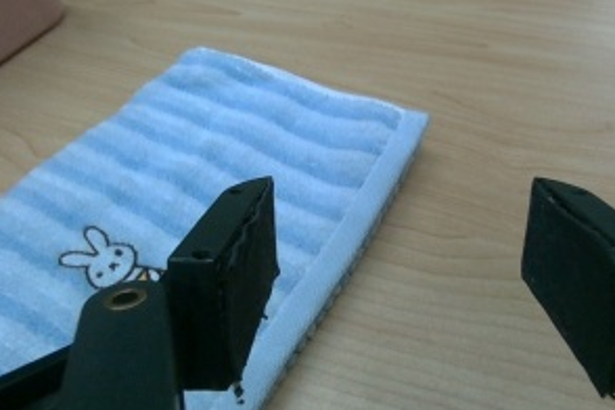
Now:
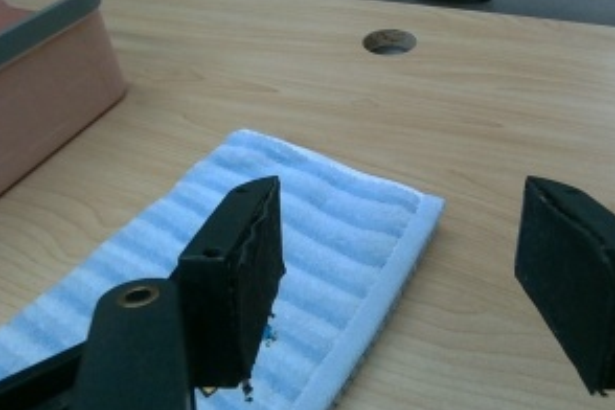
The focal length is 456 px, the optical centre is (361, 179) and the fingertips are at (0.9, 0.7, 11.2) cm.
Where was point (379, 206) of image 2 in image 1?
[355, 123]
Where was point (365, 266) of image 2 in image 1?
[340, 188]
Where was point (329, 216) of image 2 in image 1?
[298, 137]
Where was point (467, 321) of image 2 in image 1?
[455, 245]
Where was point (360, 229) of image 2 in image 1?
[334, 148]
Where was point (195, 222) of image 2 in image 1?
[143, 148]
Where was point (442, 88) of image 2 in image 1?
[422, 10]
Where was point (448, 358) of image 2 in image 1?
[435, 285]
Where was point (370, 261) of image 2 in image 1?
[345, 182]
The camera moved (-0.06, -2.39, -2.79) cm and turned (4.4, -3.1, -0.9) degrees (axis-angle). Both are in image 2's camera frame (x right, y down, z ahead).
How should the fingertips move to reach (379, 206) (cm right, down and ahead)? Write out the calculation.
In image 1: (355, 123)
Lens distortion: small
Corrected for the turn = (355, 123) rotated by (-4.4, 3.1, 0.9) degrees = (380, 158)
Disparity in y = 158 - 206 = -48 px
Pixels from centre = 158 - 179 = -21 px
Depth = (focal length · move down - pixels from centre · move ahead) / disparity = (456 · (-2.39) - (-21) · (-2.79)) / (-48) = (-1089.84 - 58.59) / (-48) = -1148.43 / (-48) = 23.9 cm
Right of the camera = (x - centre x) · depth / focal length = (379 - 361) · 23.9 / 456 = 0.9 cm
Down from the camera = (y - centre y) · depth / focal length = (206 - 179) · 23.9 / 456 = 1.4 cm
Offset = (right, down, depth) - fingertips = (0.9, 1.4, 23.9) - (0.9, 0.7, 11.2) = (0.0, 0.7, 12.7) cm
Between the fingers? no
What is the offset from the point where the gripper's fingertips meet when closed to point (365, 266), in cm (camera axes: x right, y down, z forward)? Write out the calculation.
In image 1: (340, 188)
Lens distortion: small
Corrected for the turn = (340, 188) rotated by (-4.4, 3.1, 0.9) degrees = (364, 223)
Disparity in y = 223 - 266 = -43 px
Pixels from centre = 223 - 179 = 44 px
Depth = (focal length · move down - pixels from centre · move ahead) / disparity = (456 · (-2.39) - 44 · (-2.79)) / (-43) = (-1089.84 - (-122.76)) / (-43) = -967.08 / (-43) = 22.5 cm
Right of the camera = (x - centre x) · depth / focal length = (365 - 361) · 22.5 / 456 = 0.2 cm
Down from the camera = (y - centre y) · depth / focal length = (266 - 179) · 22.5 / 456 = 4.3 cm
Offset = (right, down, depth) - fingertips = (0.2, 4.3, 22.5) - (0.9, 0.7, 11.2) = (-0.7, 3.6, 11.3) cm
Between the fingers? no
